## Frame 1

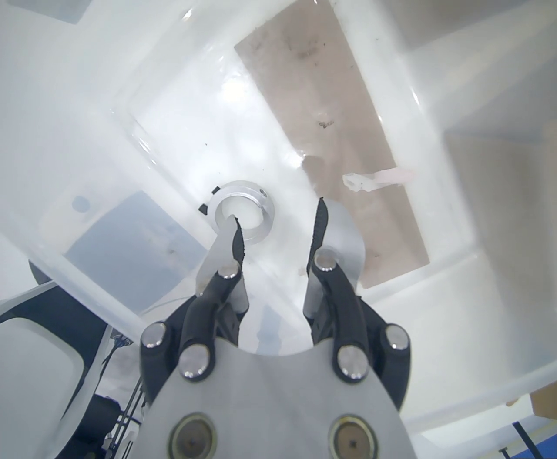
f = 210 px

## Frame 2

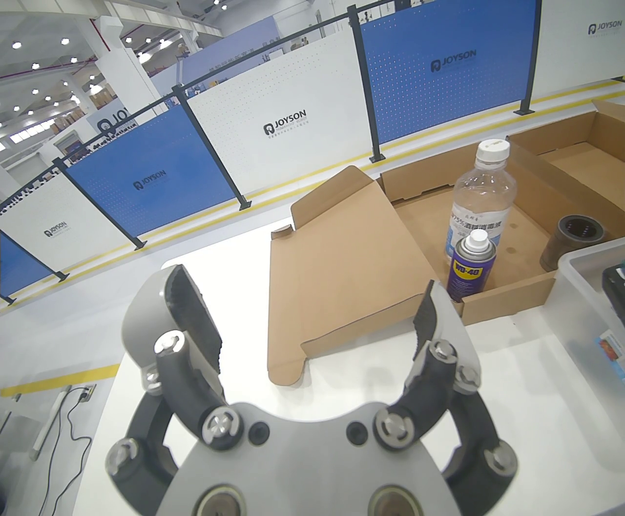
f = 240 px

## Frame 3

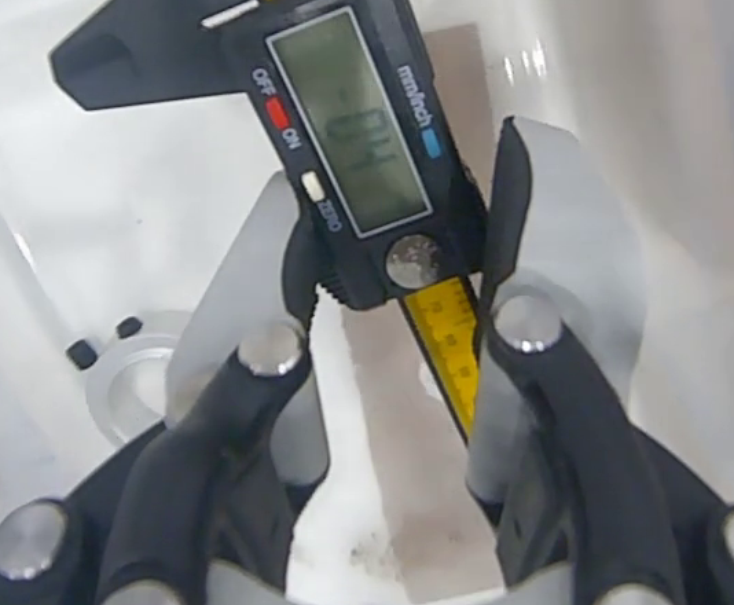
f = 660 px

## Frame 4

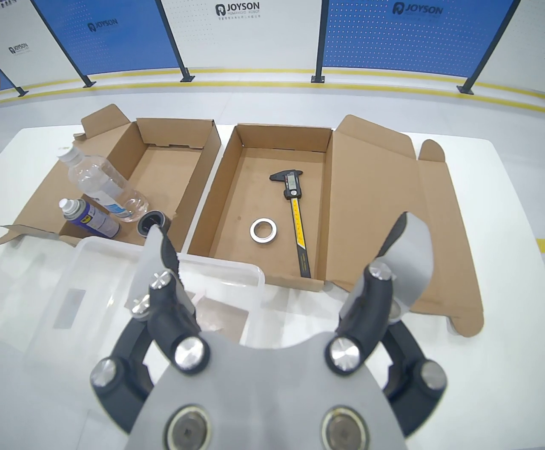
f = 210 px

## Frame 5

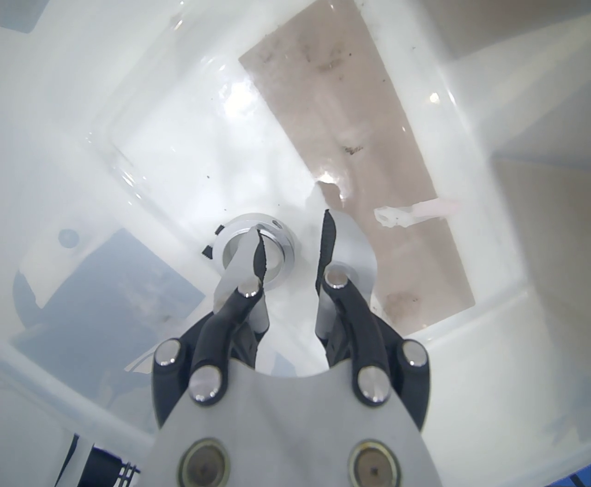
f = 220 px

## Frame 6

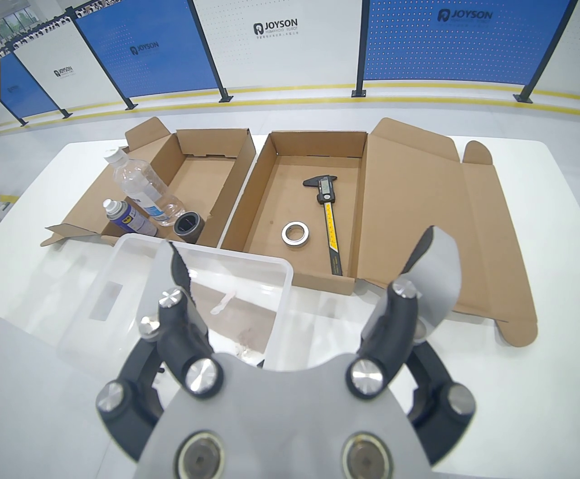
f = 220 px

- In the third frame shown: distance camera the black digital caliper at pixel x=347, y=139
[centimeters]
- 10.7 centimetres
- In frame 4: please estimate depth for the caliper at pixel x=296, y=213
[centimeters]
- 39.3 centimetres
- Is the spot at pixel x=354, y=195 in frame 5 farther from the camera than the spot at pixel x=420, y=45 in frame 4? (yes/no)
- no
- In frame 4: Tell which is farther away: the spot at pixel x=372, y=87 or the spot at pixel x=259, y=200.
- the spot at pixel x=372, y=87
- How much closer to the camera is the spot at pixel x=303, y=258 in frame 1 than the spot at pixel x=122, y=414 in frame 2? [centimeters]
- 20.0 centimetres
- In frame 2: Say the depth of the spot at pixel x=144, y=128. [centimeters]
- 200.5 centimetres
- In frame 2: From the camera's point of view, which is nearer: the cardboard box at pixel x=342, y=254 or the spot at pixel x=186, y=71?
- the cardboard box at pixel x=342, y=254
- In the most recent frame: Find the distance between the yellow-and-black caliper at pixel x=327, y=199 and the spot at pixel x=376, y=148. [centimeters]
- 13.7 centimetres
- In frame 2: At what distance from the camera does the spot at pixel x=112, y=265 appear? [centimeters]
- 269.9 centimetres
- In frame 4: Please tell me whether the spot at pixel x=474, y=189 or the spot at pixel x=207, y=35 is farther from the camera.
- the spot at pixel x=207, y=35
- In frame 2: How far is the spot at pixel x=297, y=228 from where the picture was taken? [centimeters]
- 53.7 centimetres
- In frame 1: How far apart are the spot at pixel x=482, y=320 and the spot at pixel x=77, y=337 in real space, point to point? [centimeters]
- 66.4 centimetres
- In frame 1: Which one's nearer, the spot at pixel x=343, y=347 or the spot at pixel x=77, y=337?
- the spot at pixel x=343, y=347
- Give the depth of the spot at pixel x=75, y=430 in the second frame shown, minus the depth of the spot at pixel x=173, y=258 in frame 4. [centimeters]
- 120.8 centimetres
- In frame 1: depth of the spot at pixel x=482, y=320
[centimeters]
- 21.1 centimetres
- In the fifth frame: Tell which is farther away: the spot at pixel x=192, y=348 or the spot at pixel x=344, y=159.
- the spot at pixel x=344, y=159
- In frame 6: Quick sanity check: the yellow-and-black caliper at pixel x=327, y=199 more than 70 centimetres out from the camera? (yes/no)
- no
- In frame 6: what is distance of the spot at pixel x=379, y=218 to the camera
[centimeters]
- 33.3 centimetres
